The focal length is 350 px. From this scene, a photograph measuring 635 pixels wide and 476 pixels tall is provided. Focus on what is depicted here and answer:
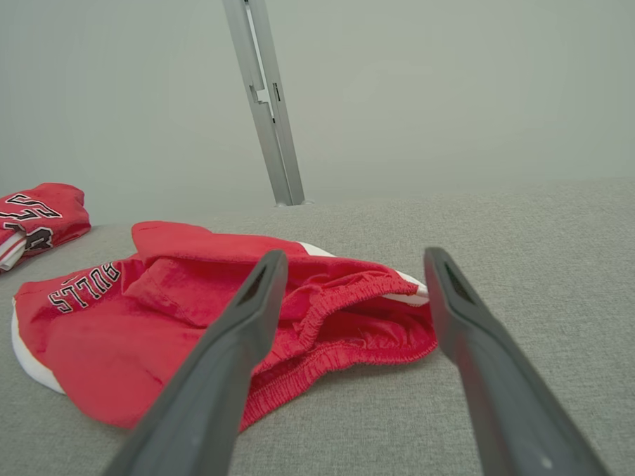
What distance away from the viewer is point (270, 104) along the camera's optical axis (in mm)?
724

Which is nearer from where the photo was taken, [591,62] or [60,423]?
[60,423]

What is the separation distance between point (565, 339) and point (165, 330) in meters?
0.28

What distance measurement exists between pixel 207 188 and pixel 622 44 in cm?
89.1

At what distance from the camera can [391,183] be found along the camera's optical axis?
0.77m

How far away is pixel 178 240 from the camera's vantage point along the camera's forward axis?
0.31 meters

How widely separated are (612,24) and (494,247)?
575 mm

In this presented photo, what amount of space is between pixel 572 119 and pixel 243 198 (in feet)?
2.38

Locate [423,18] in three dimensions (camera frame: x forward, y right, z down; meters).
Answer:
(0.601, 0.191, -0.395)

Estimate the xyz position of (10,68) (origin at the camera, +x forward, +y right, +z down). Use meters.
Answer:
(0.773, -0.676, -0.373)

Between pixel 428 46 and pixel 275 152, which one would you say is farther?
pixel 275 152

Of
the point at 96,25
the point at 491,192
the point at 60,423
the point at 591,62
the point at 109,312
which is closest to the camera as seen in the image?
the point at 60,423

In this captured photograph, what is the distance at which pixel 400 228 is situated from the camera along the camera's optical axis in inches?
14.90

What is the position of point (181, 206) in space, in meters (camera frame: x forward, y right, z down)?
(0.888, -0.337, -0.079)

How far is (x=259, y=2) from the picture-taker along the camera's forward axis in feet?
2.07

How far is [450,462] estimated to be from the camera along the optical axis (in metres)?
0.18

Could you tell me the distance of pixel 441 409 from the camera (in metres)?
0.20

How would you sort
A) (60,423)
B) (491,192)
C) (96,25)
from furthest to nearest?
(96,25) > (491,192) > (60,423)

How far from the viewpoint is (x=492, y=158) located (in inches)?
27.73

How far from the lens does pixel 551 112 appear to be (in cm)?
64.1

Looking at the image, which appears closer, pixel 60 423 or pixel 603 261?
pixel 60 423

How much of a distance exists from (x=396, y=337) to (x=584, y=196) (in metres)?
0.32

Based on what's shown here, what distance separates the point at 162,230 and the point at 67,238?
273 millimetres
